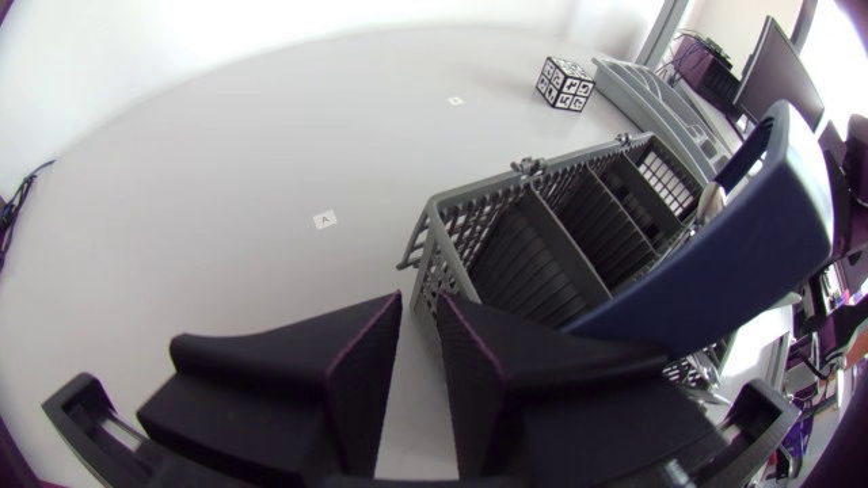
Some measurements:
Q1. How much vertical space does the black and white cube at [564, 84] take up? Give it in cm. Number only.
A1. 6.1

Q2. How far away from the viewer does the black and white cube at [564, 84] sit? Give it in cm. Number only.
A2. 37.1

